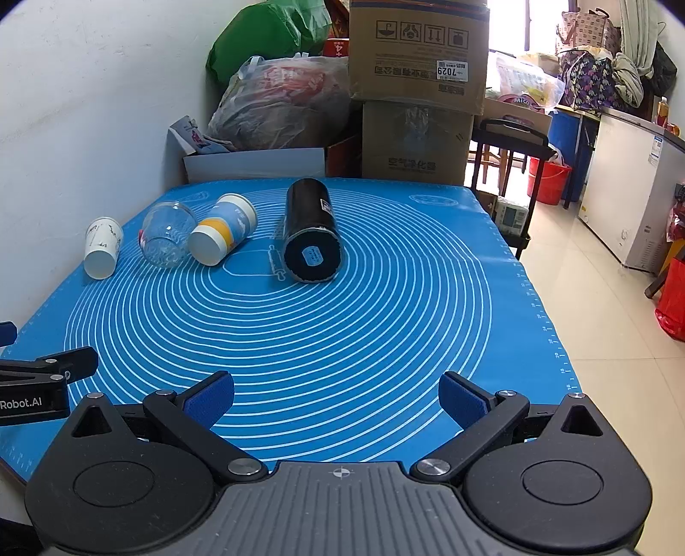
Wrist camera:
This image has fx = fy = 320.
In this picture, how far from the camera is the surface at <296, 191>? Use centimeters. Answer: roughly 42.8 cm
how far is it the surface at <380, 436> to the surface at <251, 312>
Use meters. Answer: roughly 0.194 m
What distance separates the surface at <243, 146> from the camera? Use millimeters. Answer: roughly 679 mm
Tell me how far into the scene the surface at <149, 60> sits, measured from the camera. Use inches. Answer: roughly 18.4 in
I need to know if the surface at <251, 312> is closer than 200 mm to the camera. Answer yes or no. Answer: no
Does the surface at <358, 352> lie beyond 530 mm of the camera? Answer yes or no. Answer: no
